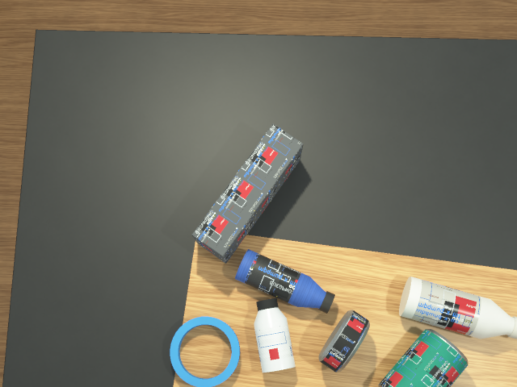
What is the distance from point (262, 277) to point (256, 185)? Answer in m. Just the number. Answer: 0.131
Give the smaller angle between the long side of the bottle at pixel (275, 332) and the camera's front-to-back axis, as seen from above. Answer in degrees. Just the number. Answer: 8
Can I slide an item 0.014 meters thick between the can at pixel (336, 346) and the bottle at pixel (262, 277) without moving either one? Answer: yes
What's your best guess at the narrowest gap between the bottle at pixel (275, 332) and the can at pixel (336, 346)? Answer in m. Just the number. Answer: 0.035
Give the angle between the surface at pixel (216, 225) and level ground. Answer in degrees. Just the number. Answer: 0
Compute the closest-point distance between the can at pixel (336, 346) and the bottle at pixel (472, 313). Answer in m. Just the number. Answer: 0.048
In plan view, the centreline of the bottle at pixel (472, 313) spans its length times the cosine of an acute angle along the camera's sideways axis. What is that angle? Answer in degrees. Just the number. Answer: 16
